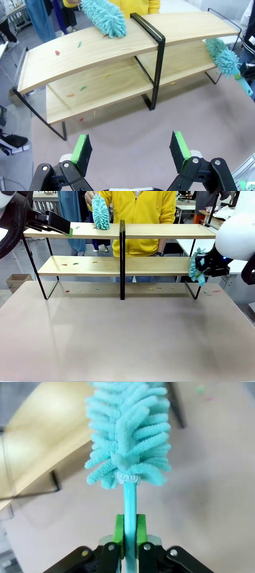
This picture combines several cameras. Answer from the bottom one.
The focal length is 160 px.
Report the depth value at the teal duster seen at (128, 431). (Unit: millimeters)
114

How far off is the surface at (154, 431) from whoever took this picture? (Unit: millimeters)
116

Would the surface at (193, 572) be farther from the viewpoint than the surface at (129, 467)? Yes or no?
No

Which is the closer of the two, the surface at (189, 474) or the surface at (98, 384)?
surface at (98, 384)

the depth at the surface at (74, 383)? (Unit: millimeters)
240

